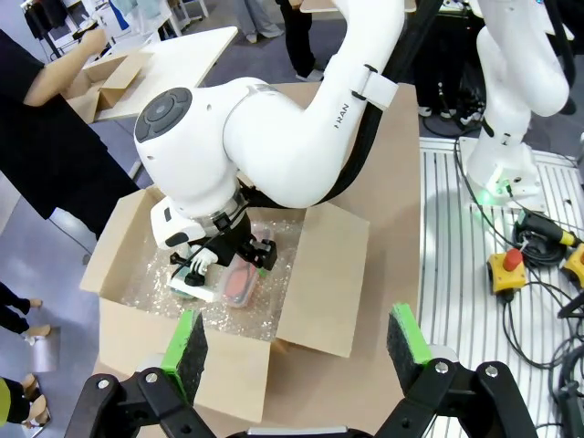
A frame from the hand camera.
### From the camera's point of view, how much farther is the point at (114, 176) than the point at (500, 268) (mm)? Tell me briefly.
Around 385 mm, I think.

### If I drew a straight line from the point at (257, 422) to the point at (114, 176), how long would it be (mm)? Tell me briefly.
Estimated: 907 mm.

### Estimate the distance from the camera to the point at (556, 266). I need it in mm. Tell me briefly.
Roughly 623 mm.

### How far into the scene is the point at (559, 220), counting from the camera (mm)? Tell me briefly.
Looks like 678 mm.

